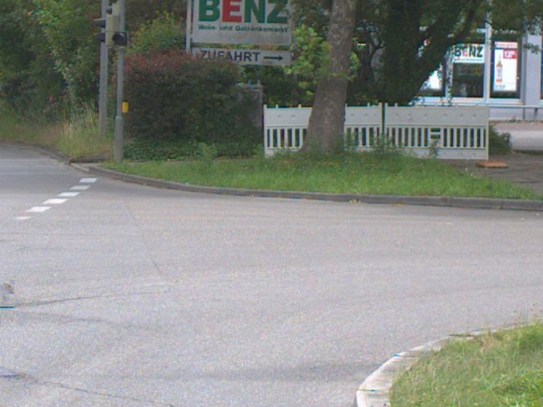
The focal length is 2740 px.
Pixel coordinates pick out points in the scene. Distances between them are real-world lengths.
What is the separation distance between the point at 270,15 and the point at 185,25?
5.85ft

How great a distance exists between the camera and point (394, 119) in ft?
163

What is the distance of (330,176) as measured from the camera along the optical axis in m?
43.4

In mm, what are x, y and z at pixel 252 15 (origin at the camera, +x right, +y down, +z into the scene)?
(-374, -3781, 55321)

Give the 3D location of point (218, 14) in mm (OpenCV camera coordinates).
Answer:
(-1067, -3785, 55293)

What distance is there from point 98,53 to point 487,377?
49.6m

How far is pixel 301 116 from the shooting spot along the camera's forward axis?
49.7m

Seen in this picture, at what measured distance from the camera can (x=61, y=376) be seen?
47.5ft

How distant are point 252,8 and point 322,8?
1.39m

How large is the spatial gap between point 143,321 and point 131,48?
1327 inches

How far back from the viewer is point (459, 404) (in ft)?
40.4

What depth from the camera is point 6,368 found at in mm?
14902

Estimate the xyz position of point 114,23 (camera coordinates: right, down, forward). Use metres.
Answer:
(-3.38, -3.87, 59.09)

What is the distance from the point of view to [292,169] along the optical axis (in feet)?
148

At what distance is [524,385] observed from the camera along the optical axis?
12811 millimetres

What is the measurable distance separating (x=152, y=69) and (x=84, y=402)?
134ft

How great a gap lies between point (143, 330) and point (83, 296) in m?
2.64

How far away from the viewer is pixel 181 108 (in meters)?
53.5
